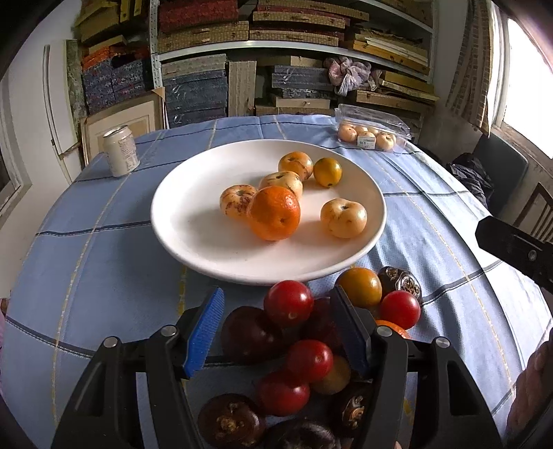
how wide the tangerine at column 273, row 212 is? 0.045 m
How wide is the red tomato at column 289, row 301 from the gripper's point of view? 0.027 m
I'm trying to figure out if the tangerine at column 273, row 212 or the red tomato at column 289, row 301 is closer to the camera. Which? The red tomato
